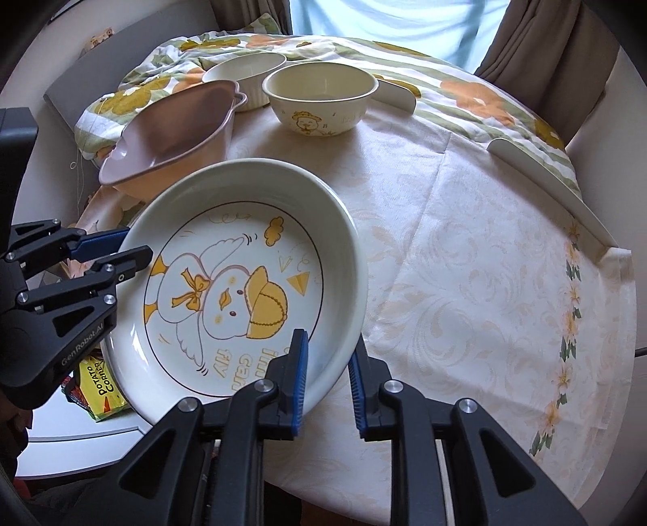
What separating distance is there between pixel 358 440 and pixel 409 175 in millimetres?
227

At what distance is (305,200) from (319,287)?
5.4 cm

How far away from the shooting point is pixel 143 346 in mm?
129

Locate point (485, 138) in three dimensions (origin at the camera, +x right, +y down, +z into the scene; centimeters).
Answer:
(46.8, -39.9, 52.5)

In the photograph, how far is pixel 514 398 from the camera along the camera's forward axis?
141 millimetres

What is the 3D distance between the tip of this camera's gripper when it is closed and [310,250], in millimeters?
58

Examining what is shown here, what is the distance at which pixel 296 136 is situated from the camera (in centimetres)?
23.3

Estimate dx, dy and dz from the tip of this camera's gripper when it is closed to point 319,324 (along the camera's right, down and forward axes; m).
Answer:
(-0.004, -0.010, 0.006)

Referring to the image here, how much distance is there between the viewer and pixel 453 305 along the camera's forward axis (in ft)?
0.558

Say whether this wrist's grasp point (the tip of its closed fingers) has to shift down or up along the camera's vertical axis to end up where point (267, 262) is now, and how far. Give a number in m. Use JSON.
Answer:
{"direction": "up", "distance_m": 0.045}

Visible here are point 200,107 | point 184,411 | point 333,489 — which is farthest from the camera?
point 200,107

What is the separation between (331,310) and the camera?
13.4 centimetres

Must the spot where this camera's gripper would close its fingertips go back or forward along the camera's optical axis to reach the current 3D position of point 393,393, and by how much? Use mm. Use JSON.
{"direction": "back", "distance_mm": 57}

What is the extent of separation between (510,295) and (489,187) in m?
0.122

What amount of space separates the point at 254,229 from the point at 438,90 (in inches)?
33.47

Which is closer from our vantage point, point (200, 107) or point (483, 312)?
point (483, 312)

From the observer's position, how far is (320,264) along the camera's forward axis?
148mm

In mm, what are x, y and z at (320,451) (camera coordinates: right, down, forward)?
(-3, 114, 133)

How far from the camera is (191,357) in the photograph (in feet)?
0.436

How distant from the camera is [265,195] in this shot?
162 millimetres

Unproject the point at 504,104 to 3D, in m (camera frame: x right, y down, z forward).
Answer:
(0.688, -0.656, 0.583)

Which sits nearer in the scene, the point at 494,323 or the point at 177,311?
the point at 177,311

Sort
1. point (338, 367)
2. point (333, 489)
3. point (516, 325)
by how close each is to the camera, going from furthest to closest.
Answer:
1. point (516, 325)
2. point (333, 489)
3. point (338, 367)

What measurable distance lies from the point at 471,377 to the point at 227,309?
17.8 cm

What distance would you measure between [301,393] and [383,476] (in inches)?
4.59

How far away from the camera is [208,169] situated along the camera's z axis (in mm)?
151
